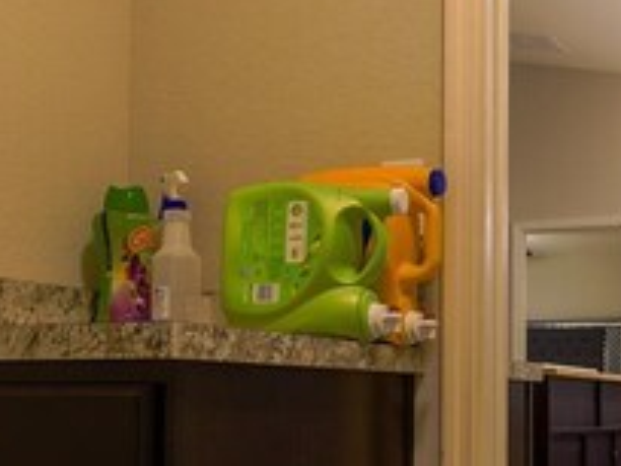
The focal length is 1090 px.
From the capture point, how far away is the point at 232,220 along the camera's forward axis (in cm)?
145

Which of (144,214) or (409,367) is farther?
(144,214)

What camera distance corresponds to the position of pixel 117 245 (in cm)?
172

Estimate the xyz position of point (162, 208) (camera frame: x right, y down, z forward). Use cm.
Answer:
(-20, -3, 159)

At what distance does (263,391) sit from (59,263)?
675 mm

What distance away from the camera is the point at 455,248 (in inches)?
58.4

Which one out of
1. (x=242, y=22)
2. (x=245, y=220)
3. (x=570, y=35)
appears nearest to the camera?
(x=245, y=220)

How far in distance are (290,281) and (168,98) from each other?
536mm

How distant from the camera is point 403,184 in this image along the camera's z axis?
57.4 inches

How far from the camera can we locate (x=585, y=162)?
7.04 metres

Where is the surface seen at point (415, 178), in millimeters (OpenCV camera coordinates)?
(143, -73, 1465)

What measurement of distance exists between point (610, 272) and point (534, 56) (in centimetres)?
253

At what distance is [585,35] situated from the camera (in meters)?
6.16

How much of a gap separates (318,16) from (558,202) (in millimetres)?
5697

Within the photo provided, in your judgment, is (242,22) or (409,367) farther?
(242,22)

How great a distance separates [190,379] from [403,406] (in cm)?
50

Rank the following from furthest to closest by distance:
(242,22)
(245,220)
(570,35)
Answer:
(570,35) > (242,22) > (245,220)

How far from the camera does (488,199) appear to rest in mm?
1490

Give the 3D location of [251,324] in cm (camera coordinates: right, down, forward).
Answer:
(-7, 12, 139)

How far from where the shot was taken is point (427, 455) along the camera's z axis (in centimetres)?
147

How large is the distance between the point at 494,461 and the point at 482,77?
1.74ft

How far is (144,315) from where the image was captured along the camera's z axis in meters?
1.58

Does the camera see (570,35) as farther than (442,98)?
Yes
